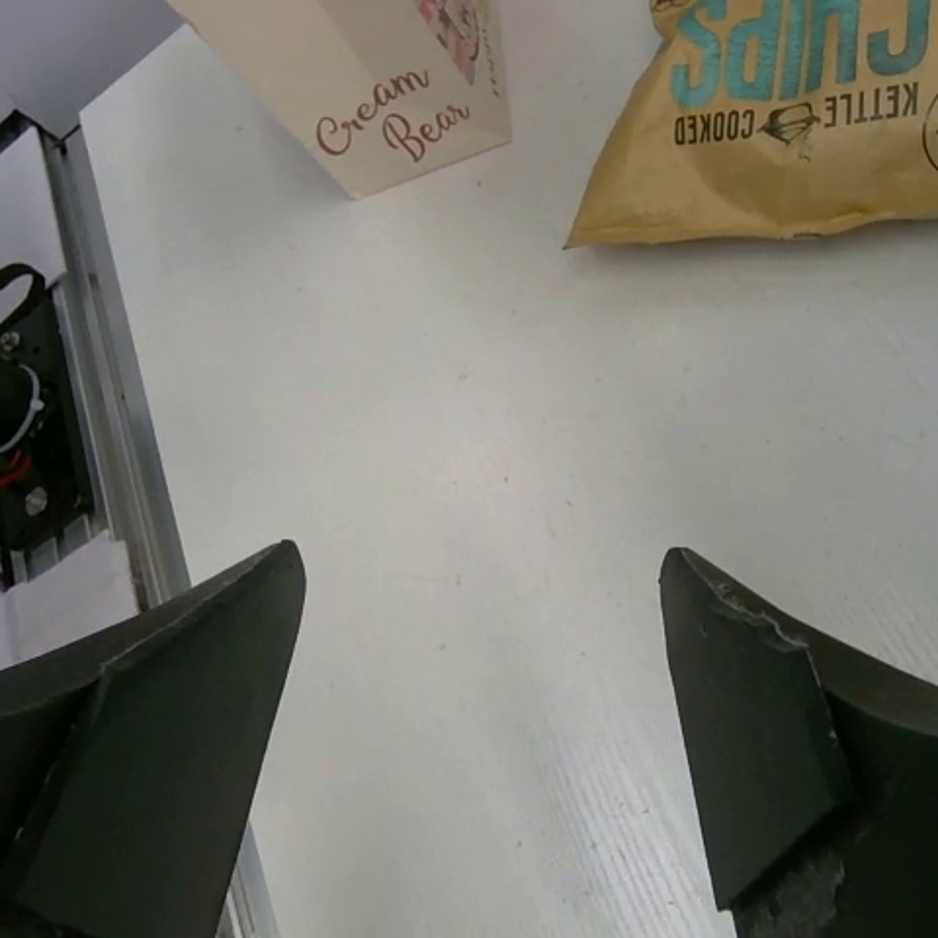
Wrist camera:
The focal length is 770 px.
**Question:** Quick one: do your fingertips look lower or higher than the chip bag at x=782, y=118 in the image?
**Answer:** lower

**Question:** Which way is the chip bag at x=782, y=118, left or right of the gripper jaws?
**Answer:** right

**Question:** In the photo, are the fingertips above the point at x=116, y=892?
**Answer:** yes

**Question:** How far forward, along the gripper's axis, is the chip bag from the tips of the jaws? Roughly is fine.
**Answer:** approximately 25 cm

